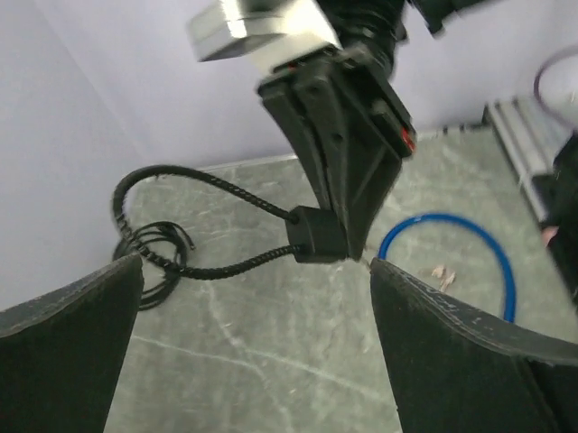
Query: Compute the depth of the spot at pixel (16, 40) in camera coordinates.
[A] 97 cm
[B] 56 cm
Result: B
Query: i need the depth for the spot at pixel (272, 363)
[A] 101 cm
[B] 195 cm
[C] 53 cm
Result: C
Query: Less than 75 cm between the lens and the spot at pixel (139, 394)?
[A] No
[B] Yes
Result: B
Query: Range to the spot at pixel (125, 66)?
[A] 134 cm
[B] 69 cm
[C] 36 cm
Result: B
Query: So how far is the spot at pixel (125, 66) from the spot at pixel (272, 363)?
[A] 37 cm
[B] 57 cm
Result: B
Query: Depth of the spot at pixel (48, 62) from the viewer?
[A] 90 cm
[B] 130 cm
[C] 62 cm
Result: C
